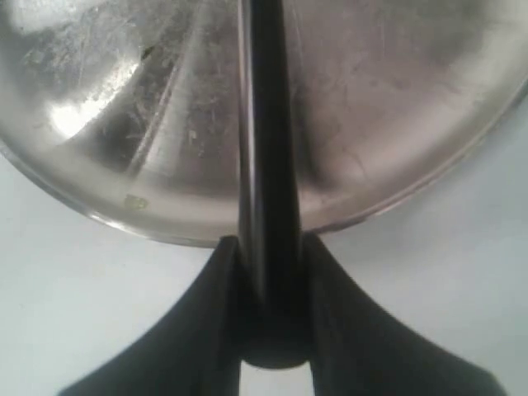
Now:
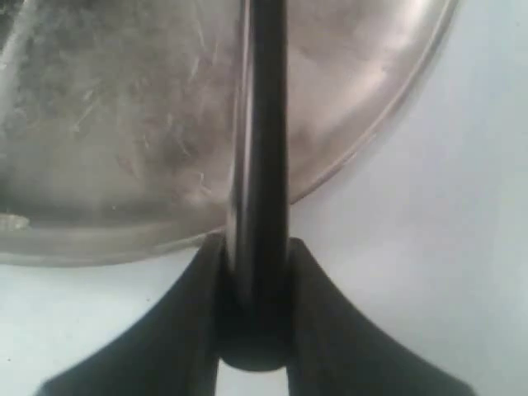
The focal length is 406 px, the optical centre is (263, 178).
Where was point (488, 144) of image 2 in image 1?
out of view
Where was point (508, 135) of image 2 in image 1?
out of view
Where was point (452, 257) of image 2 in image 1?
out of view
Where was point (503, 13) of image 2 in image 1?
out of view
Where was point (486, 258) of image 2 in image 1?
out of view
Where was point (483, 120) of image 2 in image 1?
out of view
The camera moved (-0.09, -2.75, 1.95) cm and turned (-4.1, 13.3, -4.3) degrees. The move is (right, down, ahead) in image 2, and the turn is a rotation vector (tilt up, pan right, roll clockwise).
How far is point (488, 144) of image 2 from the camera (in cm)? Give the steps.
Same point in image 1: out of view, so can't triangulate
Depth ≈ 17.0 cm
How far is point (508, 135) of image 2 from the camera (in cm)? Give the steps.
Same point in image 1: out of view, so can't triangulate
Depth ≈ 17.1 cm
